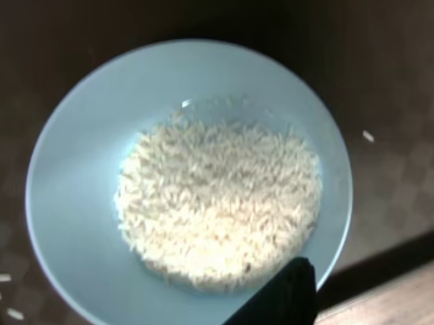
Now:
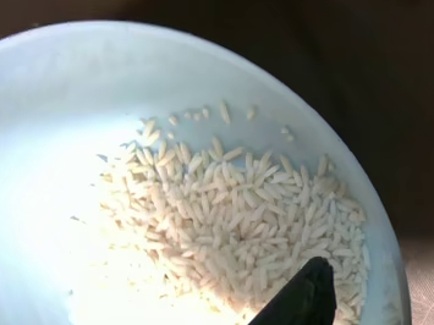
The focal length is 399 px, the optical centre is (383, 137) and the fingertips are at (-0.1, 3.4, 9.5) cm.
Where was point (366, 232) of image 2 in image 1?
[319, 169]
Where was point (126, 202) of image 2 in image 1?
[163, 158]
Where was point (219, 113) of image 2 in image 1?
[225, 102]
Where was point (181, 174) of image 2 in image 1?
[200, 139]
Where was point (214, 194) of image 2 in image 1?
[225, 149]
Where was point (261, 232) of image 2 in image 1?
[255, 170]
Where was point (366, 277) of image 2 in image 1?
[320, 196]
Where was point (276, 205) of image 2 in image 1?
[264, 155]
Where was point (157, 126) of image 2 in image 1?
[182, 111]
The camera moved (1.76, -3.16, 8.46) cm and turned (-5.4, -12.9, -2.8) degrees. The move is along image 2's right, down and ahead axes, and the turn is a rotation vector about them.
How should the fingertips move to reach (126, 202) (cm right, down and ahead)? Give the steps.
Same point in image 1: (163, 158)
Lens distortion: small
With the camera's turn undone = (163, 158) rotated by (5.4, 12.9, 2.8) degrees = (269, 112)
Disparity in x = 269 - 126 = 143 px
Pixels from centre = 269 - 383 = -114 px
Depth = (focal length · move right - pixels from centre · move ahead) / disparity = (399 · 1.76 - (-114) · 8.46) / 143 = (702.24 - (-964.44)) / 143 = 1666.68 / 143 = 11.7 cm
Right of the camera = (x - centre x) · depth / focal length = (126 - 383) · 11.7 / 399 = -7.5 cm
Down from the camera = (y - centre y) · depth / focal length = (202 - 137) · 11.7 / 399 = 1.9 cm
From the fingertips = (right, down, depth) - fingertips = (-7.5, 1.9, 11.7) - (-0.1, 3.4, 9.5) = (-7.4, -1.5, 2.2) cm
Would the fingertips close on that exact spot? no
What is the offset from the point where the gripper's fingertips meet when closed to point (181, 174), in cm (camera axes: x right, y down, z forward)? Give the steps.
Same point in image 1: (200, 139)
Lens distortion: small
With the camera's turn undone = (200, 139) rotated by (5.4, 12.9, 2.8) degrees = (301, 96)
Disparity in x = 301 - 181 = 120 px
Pixels from centre = 301 - 383 = -82 px
Depth = (focal length · move right - pixels from centre · move ahead) / disparity = (399 · 1.76 - (-82) · 8.46) / 120 = (702.24 - (-693.72)) / 120 = 1395.96 / 120 = 11.6 cm
Right of the camera = (x - centre x) · depth / focal length = (181 - 383) · 11.6 / 399 = -5.9 cm
Down from the camera = (y - centre y) · depth / focal length = (174 - 137) · 11.6 / 399 = 1.1 cm
From the fingertips = (right, down, depth) - fingertips = (-5.9, 1.1, 11.6) - (-0.1, 3.4, 9.5) = (-5.8, -2.3, 2.1) cm
Would the fingertips close on that exact spot? no
